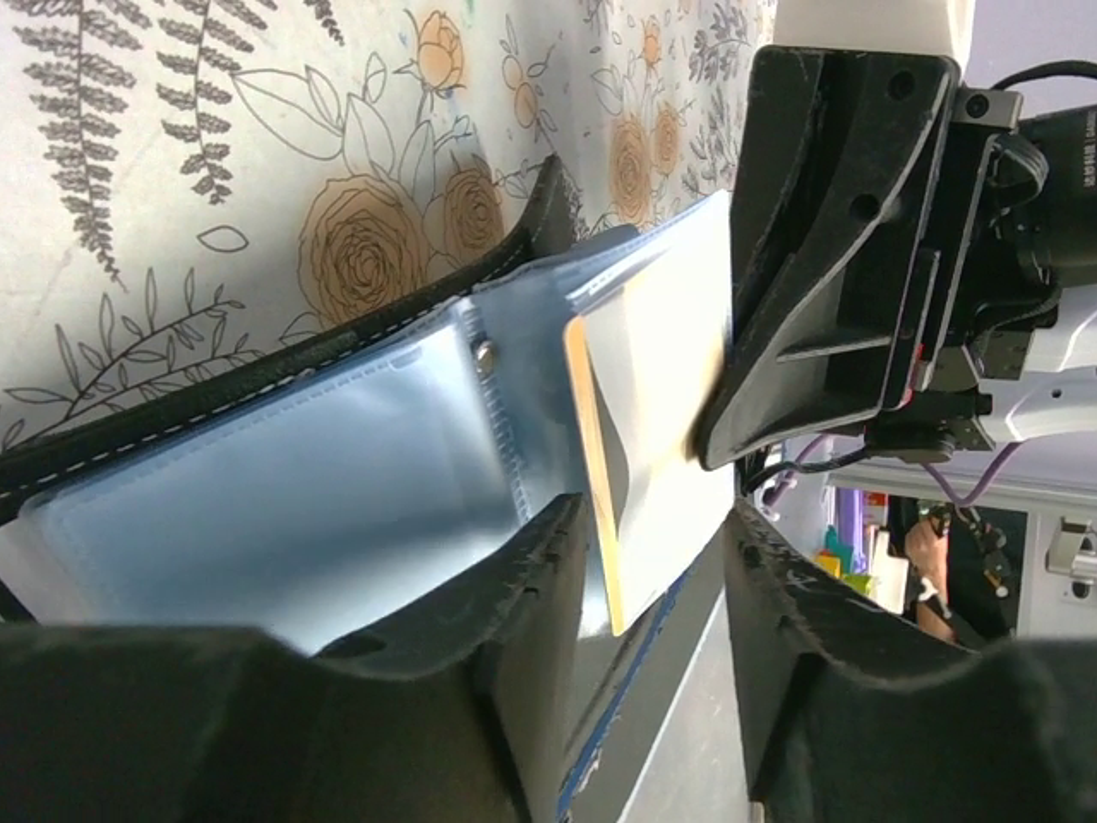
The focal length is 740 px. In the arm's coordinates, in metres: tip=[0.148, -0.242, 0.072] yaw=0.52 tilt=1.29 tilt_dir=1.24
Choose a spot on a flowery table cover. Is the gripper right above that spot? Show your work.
Flowery table cover: at (227, 163)
Where the gripper would land: (605, 506)
Gap right in the image ≈ -0.037 m
Gap up in the image ≈ 0.066 m
Image right, in the arm's axes = (cos(yaw), sin(yaw)) = (cos(0.52), sin(0.52)) = (0.868, 0.497)
Image up, in the arm's axes = (-sin(yaw), cos(yaw)) = (-0.497, 0.868)
Move = gap right × image right + gap up × image up = -0.037 × (0.868, 0.497) + 0.066 × (-0.497, 0.868) = (-0.065, 0.039) m
Target = tip + move = (0.148, -0.242) + (-0.065, 0.039) = (0.083, -0.203) m
Distance to move = √((-0.065)² + 0.039²) = 0.076 m
Lined up (within 0.02 m)? 0.076 ≥ 0.02, so no
